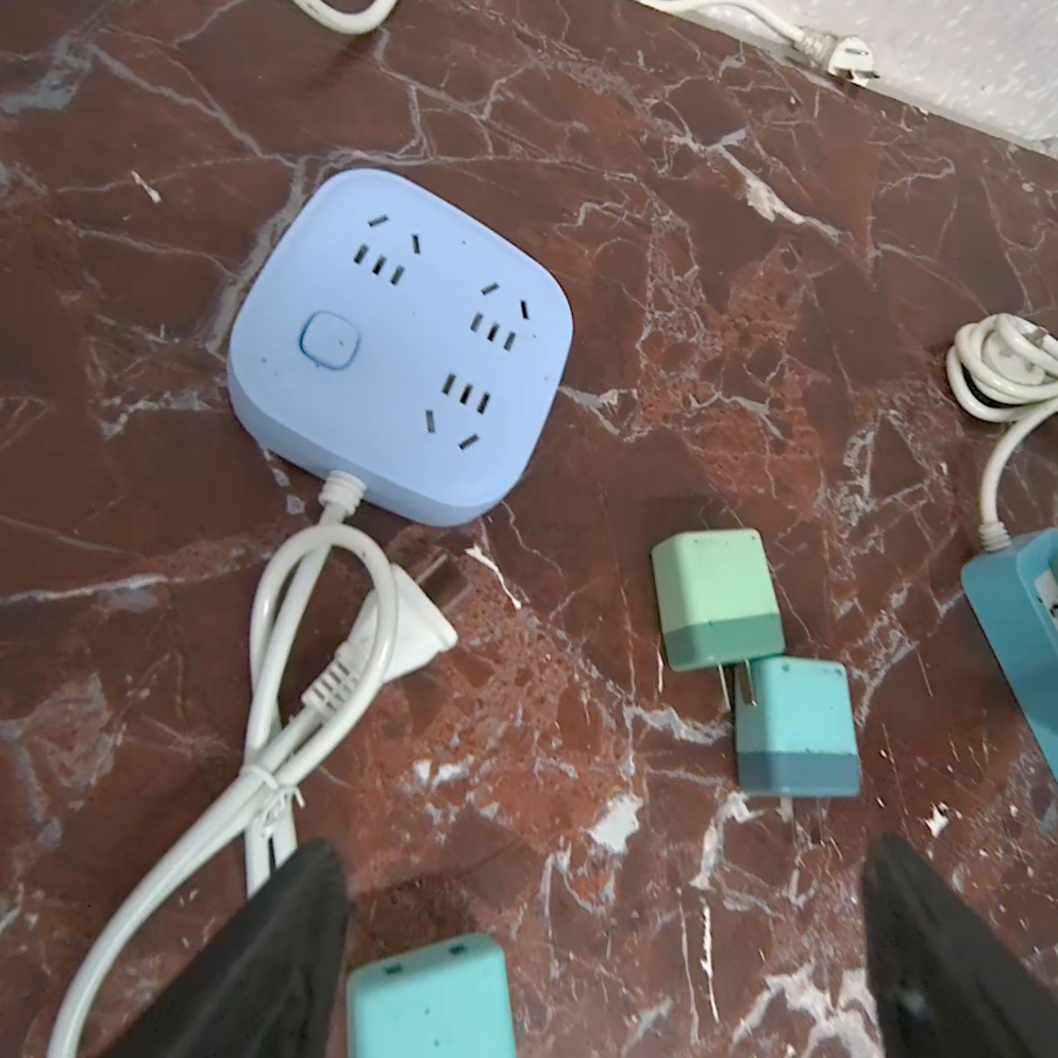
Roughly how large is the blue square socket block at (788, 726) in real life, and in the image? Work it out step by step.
Real span ≈ 4.5 cm
Edges: (735, 726), (854, 726)
Span in the image = 854 − 735 = 119 px
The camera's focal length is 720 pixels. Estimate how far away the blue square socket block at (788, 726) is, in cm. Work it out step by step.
Depth = focal length × real span / span in the image = 720 × 4.5 / 119 = 27.2 cm
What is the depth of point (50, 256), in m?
0.221
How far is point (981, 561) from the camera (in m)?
0.362
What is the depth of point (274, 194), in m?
0.260
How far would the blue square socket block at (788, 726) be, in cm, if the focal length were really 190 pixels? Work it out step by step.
Depth = focal length × real span / span in the image = 190 × 4.5 / 119 = 7.2 cm
